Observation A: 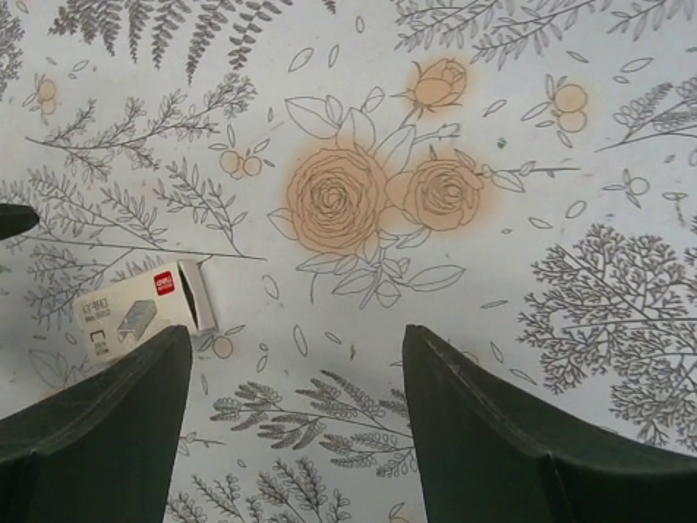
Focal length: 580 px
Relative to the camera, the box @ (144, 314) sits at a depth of 226 millimeters.
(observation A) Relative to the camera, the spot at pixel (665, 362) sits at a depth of 193 millimeters.
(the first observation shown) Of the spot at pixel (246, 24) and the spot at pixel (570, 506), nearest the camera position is the spot at pixel (570, 506).
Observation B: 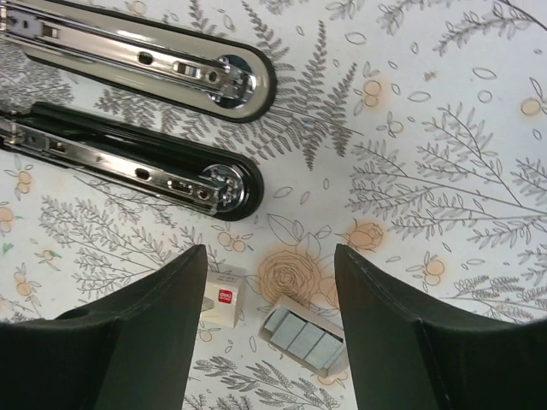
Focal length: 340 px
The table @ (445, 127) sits 176 millimeters from the camera.
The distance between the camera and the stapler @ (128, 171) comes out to 186 millimeters.
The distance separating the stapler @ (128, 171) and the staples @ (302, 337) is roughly 144 millimeters.
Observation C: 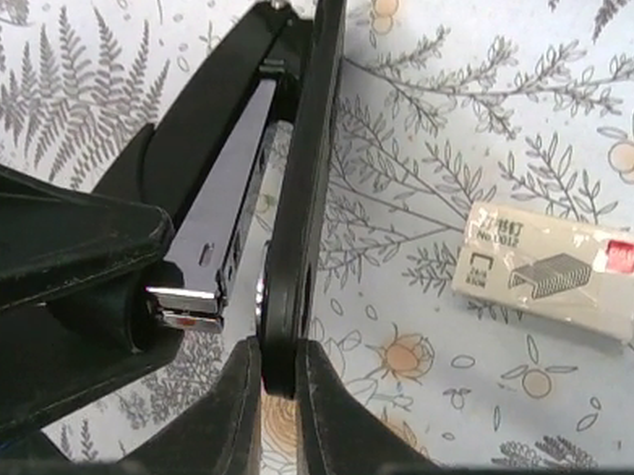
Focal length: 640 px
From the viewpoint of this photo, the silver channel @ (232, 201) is 167 millimeters away.
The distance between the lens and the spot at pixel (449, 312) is 228 millimeters.
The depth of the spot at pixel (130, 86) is 324 millimeters.
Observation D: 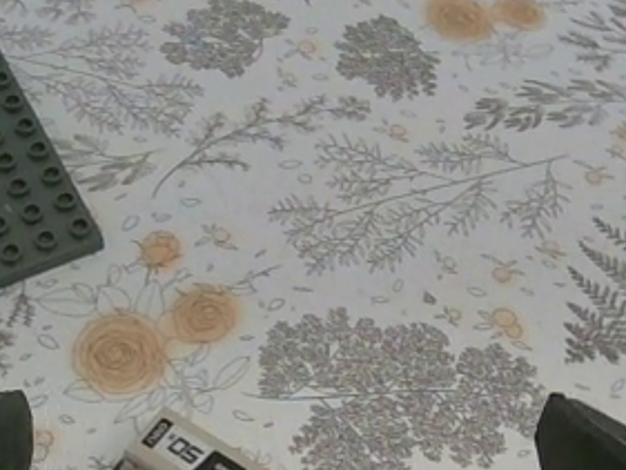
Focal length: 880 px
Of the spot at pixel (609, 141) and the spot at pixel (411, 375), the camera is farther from the spot at pixel (609, 141).
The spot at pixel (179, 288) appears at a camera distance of 393 millimeters.
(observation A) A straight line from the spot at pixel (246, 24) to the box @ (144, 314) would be 125 millimeters long.
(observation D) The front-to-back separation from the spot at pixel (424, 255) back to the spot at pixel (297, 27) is 72 millimeters.
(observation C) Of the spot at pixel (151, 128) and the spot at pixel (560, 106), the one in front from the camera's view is the spot at pixel (151, 128).
